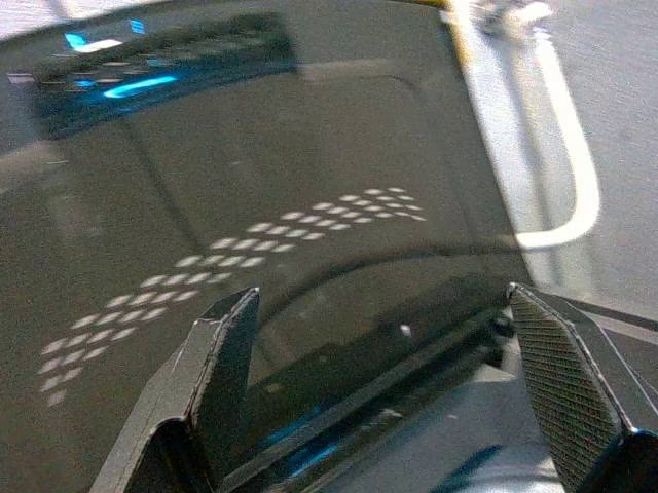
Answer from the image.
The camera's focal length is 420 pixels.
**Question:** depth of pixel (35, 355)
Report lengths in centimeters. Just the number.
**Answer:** 23.0

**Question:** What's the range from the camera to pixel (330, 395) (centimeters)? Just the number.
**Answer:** 29.8

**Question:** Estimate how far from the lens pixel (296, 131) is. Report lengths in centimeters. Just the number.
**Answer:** 27.3

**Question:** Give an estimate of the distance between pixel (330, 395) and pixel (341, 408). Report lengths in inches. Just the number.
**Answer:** 0.5

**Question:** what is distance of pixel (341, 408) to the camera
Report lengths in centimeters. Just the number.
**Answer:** 29.8

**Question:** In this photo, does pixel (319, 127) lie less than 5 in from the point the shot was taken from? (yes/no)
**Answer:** No

